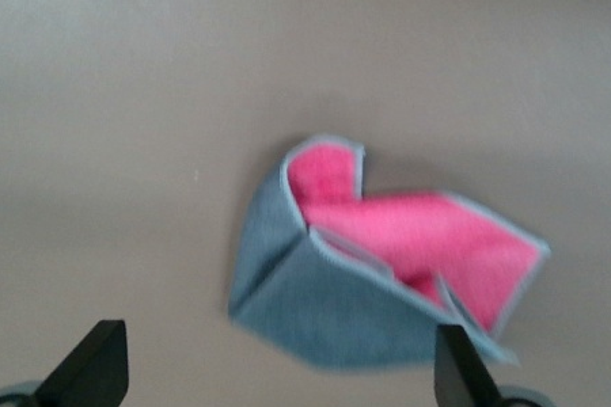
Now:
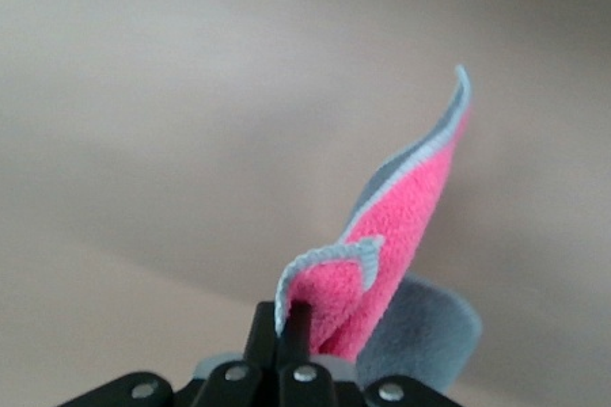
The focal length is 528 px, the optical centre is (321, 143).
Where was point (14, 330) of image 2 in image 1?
out of view
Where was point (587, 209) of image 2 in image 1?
[227, 72]
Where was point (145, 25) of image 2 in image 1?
out of view
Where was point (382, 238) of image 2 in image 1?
moved
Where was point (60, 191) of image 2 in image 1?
out of view
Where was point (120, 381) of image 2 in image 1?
on the gripper
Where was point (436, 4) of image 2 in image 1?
out of view
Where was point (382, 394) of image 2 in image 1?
on the gripper
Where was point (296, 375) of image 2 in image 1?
on the gripper
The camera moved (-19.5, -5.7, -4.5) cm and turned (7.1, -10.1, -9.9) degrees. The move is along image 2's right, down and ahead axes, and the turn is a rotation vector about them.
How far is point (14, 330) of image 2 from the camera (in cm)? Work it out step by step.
Match in image 1: out of view, so can't triangulate
Depth by eye ≈ 45.6 cm
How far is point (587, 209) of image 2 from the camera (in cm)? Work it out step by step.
Match in image 1: (227, 72)
Lens distortion: small
Corrected for the turn = (227, 72) rotated by (-7.1, 10.1, 9.9) degrees = (329, 131)
Shift in x = 329 − 587 = -258 px
Pixels from centre = 329 − 321 = 8 px
Depth = (focal length × move right − pixels from centre × move ahead) / shift = (528 × (-19.5) − 8 × (-4.5)) / (-258) = (-10296 − (-36)) / (-258) = -10260 / (-258) = 39.8 cm
